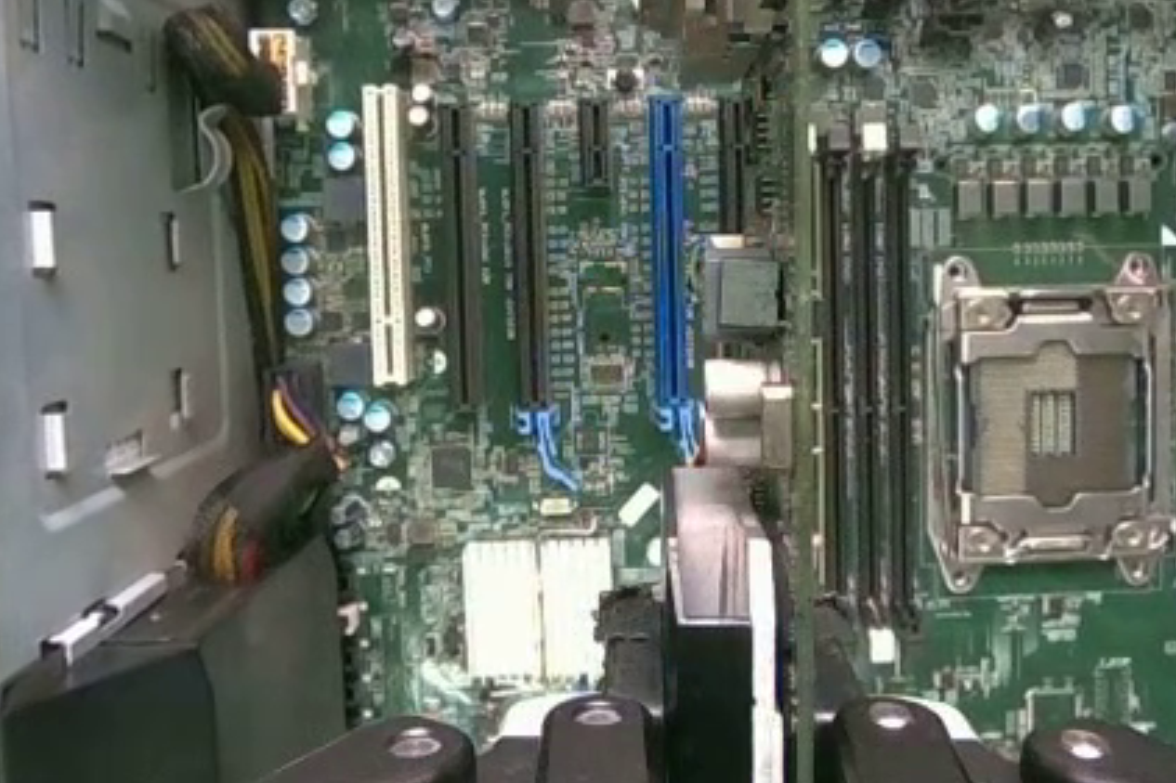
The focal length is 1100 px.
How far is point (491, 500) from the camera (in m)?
0.33
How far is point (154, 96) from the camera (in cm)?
25.9
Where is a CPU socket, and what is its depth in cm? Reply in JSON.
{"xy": [1046, 377], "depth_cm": 33.2}
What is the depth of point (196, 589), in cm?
25.0
